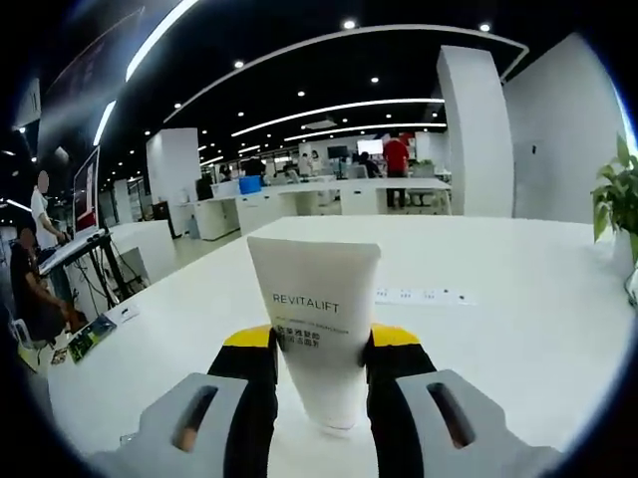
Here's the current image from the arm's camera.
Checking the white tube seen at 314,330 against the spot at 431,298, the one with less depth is the white tube seen at 314,330.
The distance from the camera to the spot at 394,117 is 190.4 inches.
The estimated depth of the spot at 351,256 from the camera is 3.1 inches.
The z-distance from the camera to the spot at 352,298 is 3.2 inches.
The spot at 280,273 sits 3.6 inches from the camera.
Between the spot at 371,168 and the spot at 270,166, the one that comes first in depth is the spot at 371,168.
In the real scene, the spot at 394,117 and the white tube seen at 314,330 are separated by 240.0 inches, point to point.
